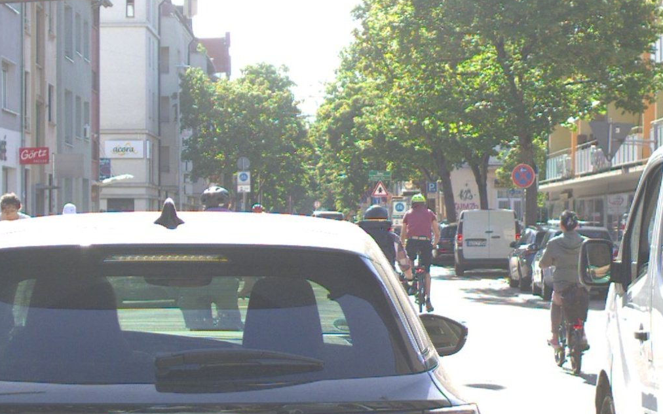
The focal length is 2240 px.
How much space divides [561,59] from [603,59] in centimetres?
168

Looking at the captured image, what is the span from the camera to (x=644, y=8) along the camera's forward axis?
57.1 m

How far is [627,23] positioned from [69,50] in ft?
76.6

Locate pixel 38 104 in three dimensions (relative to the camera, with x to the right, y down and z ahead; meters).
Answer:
(-8.18, -2.84, 62.58)

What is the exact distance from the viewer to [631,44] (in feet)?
183

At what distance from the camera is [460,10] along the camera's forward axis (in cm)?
5503

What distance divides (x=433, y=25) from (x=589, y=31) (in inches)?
155

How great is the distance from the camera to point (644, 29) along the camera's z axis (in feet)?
184

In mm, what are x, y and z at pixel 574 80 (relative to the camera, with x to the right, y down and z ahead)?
(6250, -3241, 57976)

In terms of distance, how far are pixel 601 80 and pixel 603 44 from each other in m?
6.74

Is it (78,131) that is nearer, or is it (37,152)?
(37,152)

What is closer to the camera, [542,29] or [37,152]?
[542,29]

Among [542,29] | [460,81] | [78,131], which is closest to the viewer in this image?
[542,29]

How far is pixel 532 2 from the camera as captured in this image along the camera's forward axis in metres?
52.5

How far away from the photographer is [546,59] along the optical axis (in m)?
55.3

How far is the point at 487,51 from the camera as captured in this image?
191 feet

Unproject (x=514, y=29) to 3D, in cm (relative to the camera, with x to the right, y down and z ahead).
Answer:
(431, -415, 5292)

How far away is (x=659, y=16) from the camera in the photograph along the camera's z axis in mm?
57010

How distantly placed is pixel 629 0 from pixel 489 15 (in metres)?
3.42

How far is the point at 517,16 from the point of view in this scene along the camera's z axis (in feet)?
175

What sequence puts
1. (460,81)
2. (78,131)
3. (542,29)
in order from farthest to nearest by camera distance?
(78,131) → (460,81) → (542,29)

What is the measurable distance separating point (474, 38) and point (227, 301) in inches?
1944

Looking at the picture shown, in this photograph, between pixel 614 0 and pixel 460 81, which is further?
pixel 460 81
